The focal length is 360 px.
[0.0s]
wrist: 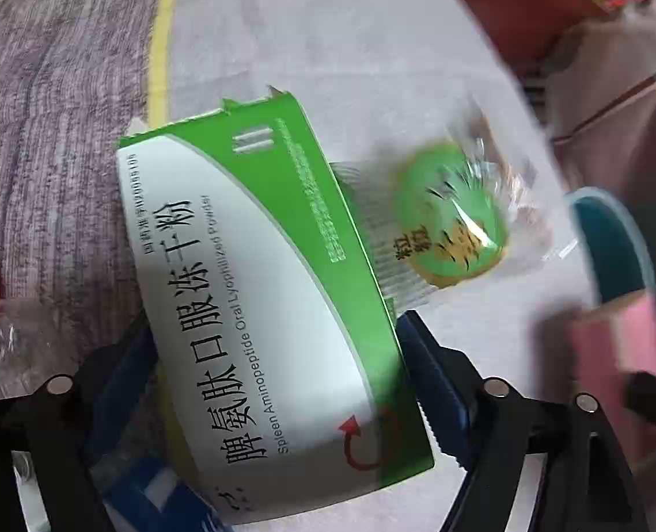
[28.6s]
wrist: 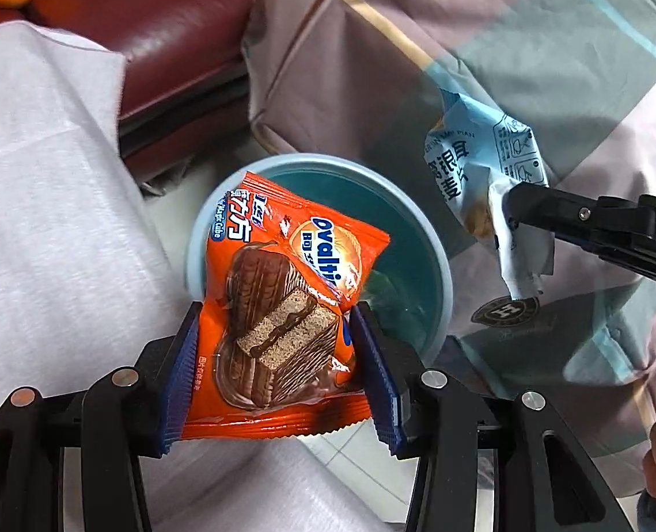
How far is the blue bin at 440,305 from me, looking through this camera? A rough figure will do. Roughly 310 millimeters.
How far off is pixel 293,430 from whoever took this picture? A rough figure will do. Roughly 98 millimeters.
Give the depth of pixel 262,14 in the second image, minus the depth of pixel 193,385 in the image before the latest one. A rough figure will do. 308 millimeters.
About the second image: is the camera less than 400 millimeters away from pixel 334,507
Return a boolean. True
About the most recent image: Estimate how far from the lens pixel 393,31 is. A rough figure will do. Roughly 282 millimeters.
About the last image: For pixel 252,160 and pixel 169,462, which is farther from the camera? Pixel 252,160.
